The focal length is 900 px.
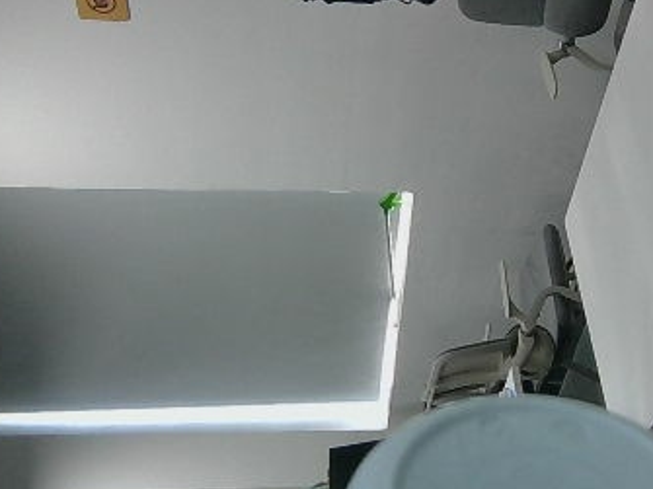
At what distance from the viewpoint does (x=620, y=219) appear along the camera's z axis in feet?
4.799

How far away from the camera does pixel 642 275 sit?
1368 millimetres

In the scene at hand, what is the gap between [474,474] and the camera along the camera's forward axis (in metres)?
0.131

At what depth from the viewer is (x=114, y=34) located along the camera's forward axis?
2.953 meters

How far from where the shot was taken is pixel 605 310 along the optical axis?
1543 millimetres
